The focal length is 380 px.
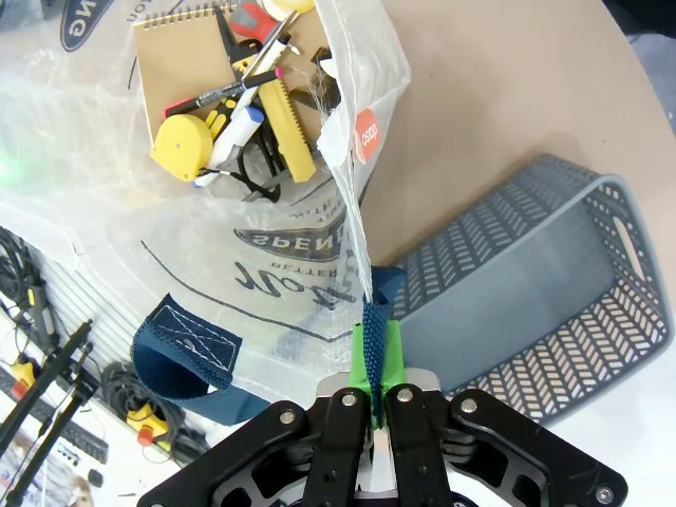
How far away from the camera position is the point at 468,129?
0.351 metres

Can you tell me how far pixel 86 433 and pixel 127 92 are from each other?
0.961 metres

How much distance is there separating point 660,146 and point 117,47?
2.071ft

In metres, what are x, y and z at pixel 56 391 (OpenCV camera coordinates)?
(-0.739, 0.343, 0.770)

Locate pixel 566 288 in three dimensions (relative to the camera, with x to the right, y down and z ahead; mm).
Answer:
(277, 35, 411)

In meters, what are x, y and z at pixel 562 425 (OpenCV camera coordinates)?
(0.385, 0.284, 0.542)

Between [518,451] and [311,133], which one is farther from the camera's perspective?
[311,133]

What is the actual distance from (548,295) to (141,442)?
2.800ft

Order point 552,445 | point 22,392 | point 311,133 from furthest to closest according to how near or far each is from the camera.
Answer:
point 22,392 > point 311,133 > point 552,445

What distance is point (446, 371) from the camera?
1.594ft

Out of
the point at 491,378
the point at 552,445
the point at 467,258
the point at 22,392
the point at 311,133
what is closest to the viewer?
the point at 552,445

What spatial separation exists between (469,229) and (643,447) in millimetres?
759

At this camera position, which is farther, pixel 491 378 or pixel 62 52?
pixel 491 378

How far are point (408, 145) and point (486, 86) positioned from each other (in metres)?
0.100

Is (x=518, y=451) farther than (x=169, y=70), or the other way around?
(x=169, y=70)

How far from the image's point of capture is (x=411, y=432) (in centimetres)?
8.9

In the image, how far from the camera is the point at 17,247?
2.028ft

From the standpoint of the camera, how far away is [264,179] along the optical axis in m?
0.367

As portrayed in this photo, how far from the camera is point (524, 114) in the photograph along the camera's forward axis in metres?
0.336

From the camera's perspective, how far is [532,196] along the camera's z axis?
28.9cm

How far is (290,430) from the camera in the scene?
0.095 meters

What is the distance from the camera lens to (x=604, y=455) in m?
0.593
